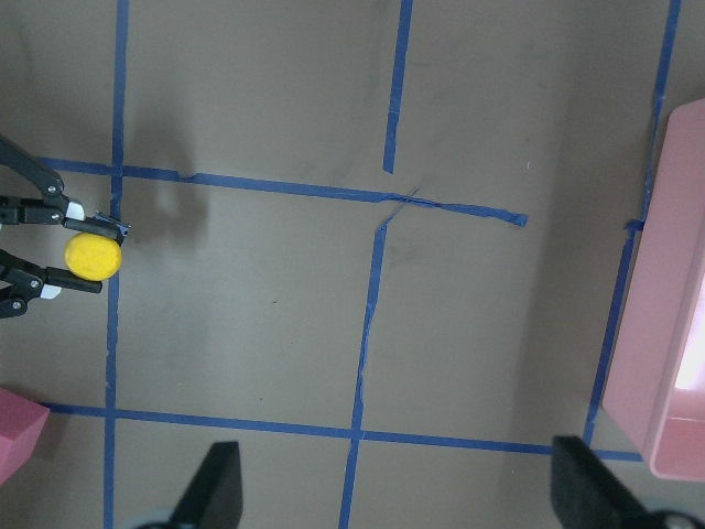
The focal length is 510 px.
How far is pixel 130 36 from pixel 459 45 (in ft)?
0.94

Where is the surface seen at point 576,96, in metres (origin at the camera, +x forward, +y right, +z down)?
(0.458, 0.200, -0.153)

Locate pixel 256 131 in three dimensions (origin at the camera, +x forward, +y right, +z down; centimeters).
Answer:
(45.7, -8.7, -12.0)

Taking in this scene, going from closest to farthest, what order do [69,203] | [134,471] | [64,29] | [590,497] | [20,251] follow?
[590,497], [69,203], [64,29], [20,251], [134,471]

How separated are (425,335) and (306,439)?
158mm

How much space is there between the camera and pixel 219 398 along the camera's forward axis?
0.50 m

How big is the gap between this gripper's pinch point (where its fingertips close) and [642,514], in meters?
0.07

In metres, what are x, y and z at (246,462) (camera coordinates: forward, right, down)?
(0.515, -0.108, 0.197)

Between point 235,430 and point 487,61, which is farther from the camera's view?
point 235,430

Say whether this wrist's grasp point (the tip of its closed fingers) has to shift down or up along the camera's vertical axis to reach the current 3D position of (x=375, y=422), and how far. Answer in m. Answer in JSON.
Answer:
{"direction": "down", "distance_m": 0.098}

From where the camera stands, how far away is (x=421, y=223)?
47.5 cm

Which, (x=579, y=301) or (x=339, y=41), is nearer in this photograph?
(x=339, y=41)

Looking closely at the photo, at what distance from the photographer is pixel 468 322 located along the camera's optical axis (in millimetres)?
494

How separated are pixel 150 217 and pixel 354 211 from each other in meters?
0.19

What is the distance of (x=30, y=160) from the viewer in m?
0.32

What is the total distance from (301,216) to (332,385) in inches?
6.59

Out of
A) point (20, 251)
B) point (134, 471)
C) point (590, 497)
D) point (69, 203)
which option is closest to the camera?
point (590, 497)

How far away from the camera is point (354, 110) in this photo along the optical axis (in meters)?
0.46

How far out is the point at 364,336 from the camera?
1.621 ft

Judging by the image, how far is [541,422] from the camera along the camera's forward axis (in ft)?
1.69

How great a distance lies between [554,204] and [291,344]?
0.922ft

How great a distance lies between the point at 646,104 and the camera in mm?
461

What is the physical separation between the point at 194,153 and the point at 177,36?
99 mm

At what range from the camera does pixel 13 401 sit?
1.595ft

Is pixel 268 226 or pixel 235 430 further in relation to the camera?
pixel 235 430

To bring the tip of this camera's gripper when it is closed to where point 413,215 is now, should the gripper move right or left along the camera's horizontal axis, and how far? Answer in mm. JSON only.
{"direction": "right", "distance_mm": 43}

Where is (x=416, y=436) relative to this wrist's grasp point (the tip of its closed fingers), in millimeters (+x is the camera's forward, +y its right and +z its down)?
(354, 51, 114)
